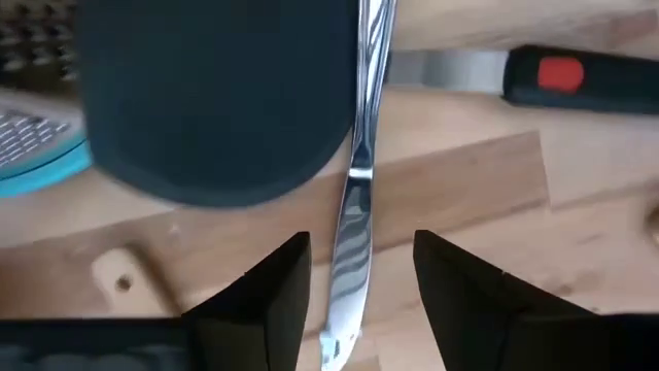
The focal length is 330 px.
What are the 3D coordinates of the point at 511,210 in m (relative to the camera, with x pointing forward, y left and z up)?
(0.171, -0.091, -0.013)

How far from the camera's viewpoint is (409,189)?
169 mm

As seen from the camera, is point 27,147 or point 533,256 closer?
point 27,147

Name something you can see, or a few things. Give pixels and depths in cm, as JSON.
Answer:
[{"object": "silver utensil", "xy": [355, 196], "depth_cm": 16.4}]

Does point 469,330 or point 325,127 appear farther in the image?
point 325,127

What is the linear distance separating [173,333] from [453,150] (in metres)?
0.157

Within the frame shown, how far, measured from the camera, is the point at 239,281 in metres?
0.070

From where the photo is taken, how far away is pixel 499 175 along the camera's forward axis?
170 mm

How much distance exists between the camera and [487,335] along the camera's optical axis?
0.065 m

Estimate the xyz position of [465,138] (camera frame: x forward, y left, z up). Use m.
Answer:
(0.168, -0.066, 0.023)

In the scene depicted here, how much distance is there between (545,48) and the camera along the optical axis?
0.145m

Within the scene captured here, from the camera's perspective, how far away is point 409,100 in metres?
0.165

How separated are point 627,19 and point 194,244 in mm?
245

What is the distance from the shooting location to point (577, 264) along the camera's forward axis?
175 mm

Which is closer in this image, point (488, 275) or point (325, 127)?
point (488, 275)

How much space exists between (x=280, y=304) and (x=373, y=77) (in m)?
0.117

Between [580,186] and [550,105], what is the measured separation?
0.053 m

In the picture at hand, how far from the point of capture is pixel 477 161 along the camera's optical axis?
6.64 inches
